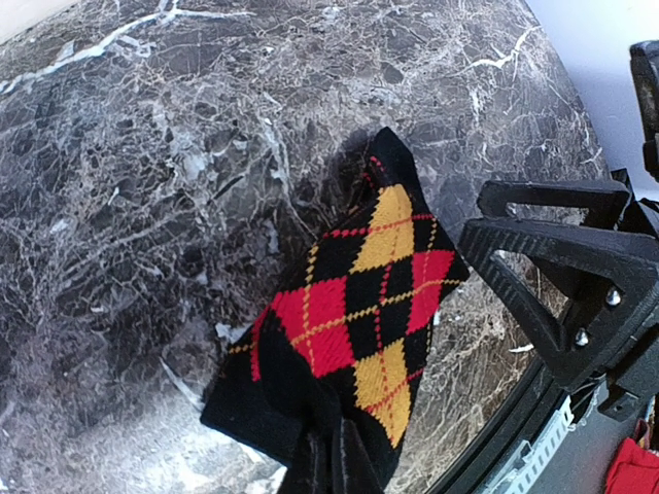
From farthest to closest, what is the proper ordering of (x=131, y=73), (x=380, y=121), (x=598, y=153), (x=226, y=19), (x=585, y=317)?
1. (x=598, y=153)
2. (x=380, y=121)
3. (x=226, y=19)
4. (x=131, y=73)
5. (x=585, y=317)

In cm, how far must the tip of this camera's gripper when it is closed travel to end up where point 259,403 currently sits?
6.7

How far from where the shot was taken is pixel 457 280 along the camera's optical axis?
0.18m

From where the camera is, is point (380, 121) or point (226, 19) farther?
point (380, 121)

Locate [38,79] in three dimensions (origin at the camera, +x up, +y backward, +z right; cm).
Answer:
(8.3, -12.1, -13.8)

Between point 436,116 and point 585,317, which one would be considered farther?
point 436,116

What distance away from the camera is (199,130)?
15.4cm

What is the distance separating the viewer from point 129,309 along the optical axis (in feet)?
0.45

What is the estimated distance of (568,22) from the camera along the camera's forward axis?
0.30 meters

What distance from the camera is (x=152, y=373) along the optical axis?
139 millimetres

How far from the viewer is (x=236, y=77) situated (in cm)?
16.2

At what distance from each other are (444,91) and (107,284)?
9.22 inches

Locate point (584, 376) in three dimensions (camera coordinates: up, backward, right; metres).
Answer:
(-0.050, -0.106, 0.103)

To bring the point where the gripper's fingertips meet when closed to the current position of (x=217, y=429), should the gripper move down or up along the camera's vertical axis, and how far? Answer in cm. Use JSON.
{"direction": "down", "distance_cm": 3.3}

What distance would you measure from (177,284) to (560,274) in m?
0.17

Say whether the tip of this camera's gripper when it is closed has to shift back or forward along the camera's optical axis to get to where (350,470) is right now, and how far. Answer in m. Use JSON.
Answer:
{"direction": "back", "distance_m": 0.027}

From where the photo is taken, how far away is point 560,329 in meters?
0.12

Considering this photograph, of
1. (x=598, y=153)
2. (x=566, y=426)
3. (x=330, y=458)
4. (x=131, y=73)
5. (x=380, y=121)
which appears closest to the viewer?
(x=330, y=458)

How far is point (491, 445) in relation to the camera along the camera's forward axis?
0.725 feet

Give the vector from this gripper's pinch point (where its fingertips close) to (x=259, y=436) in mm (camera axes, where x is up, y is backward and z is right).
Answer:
(-36, -56, -30)

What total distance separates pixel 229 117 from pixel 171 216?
0.182 ft

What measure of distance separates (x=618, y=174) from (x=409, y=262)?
0.46 m

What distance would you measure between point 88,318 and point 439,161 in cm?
21.3

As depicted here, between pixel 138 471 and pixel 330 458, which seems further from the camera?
pixel 138 471

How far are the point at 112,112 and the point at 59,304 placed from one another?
0.296 ft

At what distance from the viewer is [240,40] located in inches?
6.47

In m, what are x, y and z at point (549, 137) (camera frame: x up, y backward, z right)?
(0.105, -0.276, 0.216)
